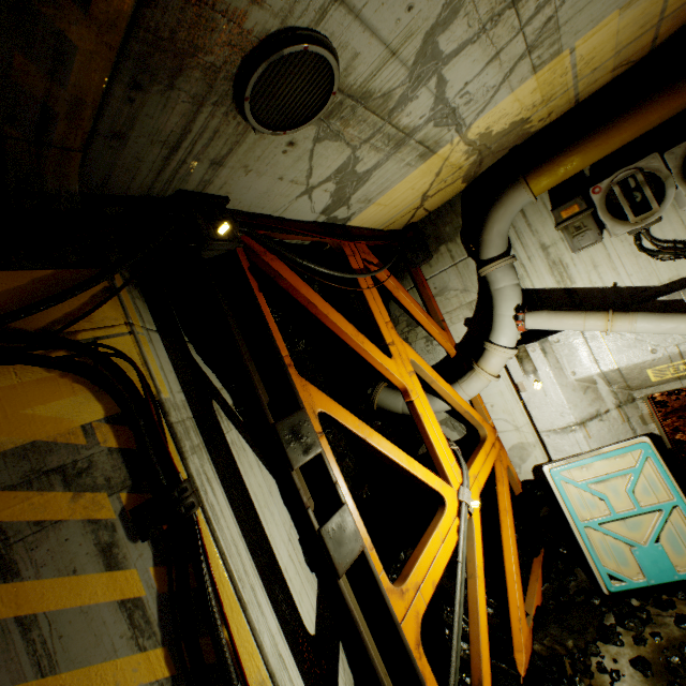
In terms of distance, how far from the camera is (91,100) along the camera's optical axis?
2.11 m

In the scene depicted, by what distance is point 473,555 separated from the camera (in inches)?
193

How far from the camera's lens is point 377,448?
4199 millimetres

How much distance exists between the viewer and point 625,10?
11.5 ft

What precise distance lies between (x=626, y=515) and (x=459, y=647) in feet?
11.5

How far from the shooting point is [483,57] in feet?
10.7

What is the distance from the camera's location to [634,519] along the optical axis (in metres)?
5.35

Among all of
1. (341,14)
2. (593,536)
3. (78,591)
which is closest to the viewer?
(78,591)

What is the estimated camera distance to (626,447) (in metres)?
5.45

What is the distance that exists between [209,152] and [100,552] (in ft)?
9.86

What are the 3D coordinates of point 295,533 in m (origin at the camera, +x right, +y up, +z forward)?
(-0.68, -2.72, 4.90)

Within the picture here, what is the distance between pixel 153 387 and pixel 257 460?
2.40 m

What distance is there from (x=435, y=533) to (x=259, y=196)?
4.63 meters

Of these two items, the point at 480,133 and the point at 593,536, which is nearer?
the point at 480,133

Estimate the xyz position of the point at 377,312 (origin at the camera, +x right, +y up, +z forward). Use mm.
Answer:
(548, 480, 5395)

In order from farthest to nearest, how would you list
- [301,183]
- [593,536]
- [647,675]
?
[593,536] > [647,675] > [301,183]

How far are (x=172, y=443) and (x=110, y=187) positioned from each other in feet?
7.02

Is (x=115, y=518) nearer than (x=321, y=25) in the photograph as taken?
Yes

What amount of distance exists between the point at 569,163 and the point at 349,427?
16.4ft

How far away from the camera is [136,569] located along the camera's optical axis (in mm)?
2107

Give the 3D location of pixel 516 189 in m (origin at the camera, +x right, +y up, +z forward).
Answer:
(2.77, 2.46, 5.48)

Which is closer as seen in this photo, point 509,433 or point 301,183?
point 301,183

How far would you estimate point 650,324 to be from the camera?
4.94 m
